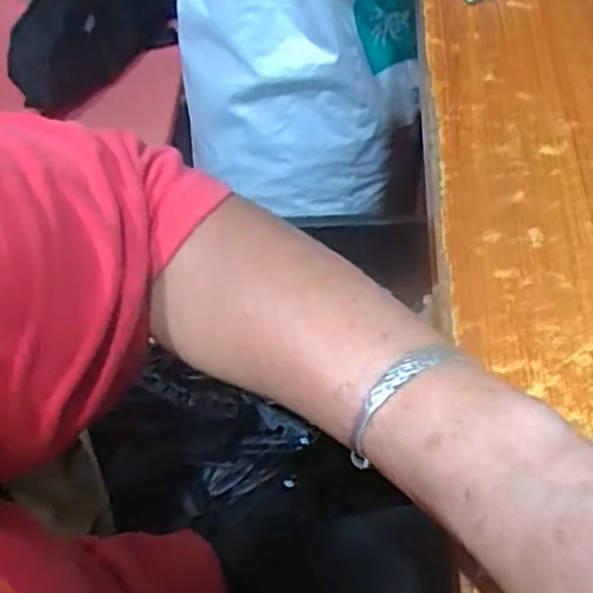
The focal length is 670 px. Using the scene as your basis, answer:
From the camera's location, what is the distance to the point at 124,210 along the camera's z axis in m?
0.272

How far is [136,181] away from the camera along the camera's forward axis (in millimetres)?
286

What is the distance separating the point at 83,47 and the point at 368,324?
0.952 m

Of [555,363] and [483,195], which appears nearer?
[555,363]

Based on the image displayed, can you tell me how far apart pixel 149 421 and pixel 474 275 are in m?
0.498

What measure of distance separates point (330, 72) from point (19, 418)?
60.6 cm

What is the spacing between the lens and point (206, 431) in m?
0.727

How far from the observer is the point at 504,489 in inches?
8.10

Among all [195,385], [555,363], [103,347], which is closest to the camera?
[103,347]

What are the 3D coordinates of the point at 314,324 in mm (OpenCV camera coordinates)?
(7, 11, 253)

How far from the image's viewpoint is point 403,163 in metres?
0.910

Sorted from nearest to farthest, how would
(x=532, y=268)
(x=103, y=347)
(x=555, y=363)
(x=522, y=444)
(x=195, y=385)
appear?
(x=522, y=444), (x=103, y=347), (x=555, y=363), (x=532, y=268), (x=195, y=385)

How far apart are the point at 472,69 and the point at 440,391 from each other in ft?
0.999

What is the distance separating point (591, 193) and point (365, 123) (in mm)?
466

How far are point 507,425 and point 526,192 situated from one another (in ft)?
0.695

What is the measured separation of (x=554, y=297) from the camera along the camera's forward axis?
338 millimetres

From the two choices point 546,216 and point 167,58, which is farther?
point 167,58

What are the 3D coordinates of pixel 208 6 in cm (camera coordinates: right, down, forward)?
(-9.4, -32.1, 79.7)

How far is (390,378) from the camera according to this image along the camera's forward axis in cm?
23.8

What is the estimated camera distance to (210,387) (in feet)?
2.461

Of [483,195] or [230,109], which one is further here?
[230,109]

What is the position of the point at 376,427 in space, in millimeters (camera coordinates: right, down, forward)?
(29, 47, 233)

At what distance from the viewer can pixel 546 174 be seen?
15.55 inches
